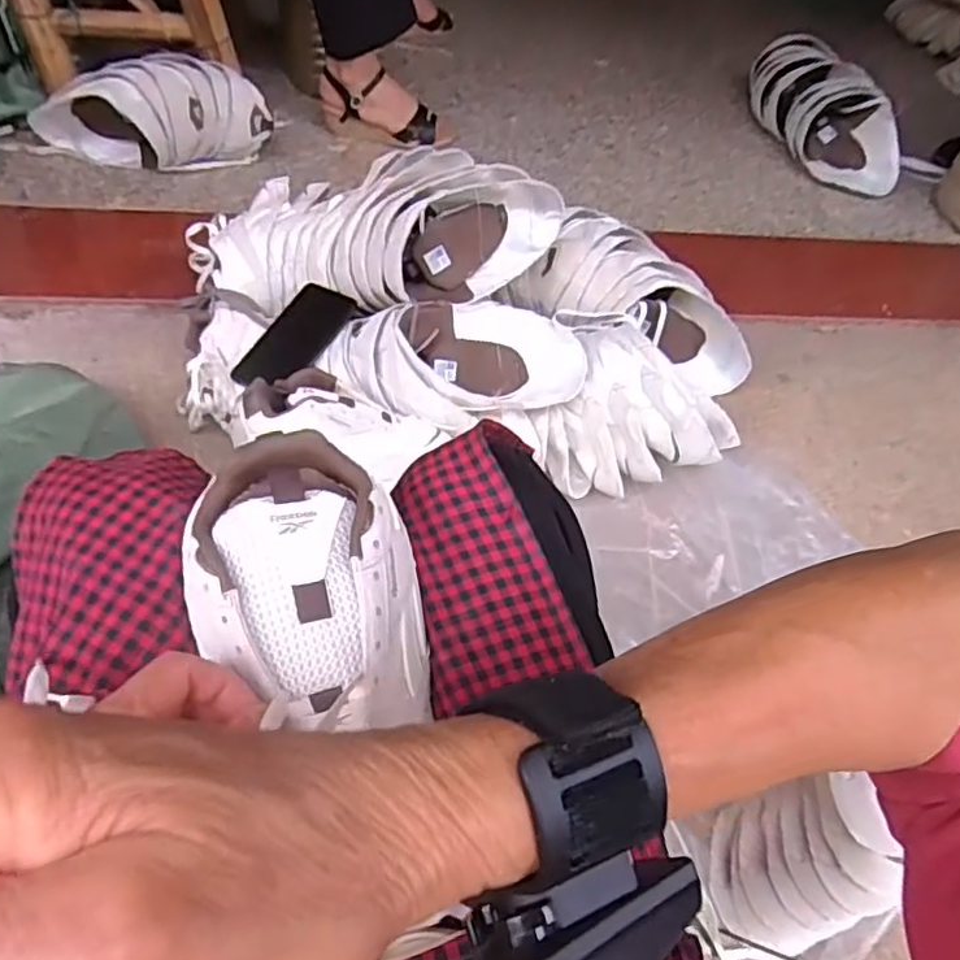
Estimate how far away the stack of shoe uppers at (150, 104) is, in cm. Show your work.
Opposite edges: (28, 116), (273, 116)
Physical size ≈ 37.4 cm
Apparent size = 273 - 28 = 245 px
Focal length ≈ 730 px
Distance from the camera = focal length * physical size / apparent size = 730 * 37.4 / 245 = 111.4 cm
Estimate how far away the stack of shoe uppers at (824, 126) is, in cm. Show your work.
Opposite edges: (762, 49), (896, 185)
Physical size ≈ 35.7 cm
Apparent size = sqrt((896 - 762)^2 + (185 - 49)^2) = 191 px
Distance from the camera = focal length * physical size / apparent size = 730 * 35.7 / 191 = 136.4 cm
